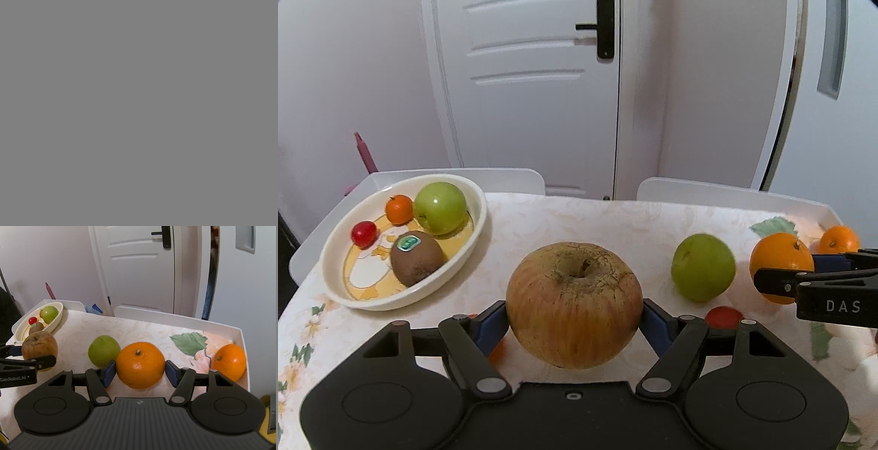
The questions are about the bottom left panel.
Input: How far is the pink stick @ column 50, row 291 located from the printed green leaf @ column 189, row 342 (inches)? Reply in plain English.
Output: About 26.8 inches, straight-line.
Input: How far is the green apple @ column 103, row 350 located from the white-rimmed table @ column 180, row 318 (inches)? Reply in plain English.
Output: About 5.8 inches, straight-line.
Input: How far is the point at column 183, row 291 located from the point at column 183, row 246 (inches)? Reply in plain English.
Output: About 15.9 inches, straight-line.
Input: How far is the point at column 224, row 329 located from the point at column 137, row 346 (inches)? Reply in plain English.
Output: About 6.8 inches, straight-line.
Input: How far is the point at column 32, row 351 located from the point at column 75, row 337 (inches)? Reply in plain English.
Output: About 5.2 inches, straight-line.
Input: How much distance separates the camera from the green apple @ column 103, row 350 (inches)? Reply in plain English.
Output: 7.0 inches, roughly.
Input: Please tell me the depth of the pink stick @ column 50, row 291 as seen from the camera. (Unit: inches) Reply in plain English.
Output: I'd say 20.8 inches.
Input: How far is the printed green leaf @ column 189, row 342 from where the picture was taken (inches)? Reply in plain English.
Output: I'd estimate 8.7 inches.
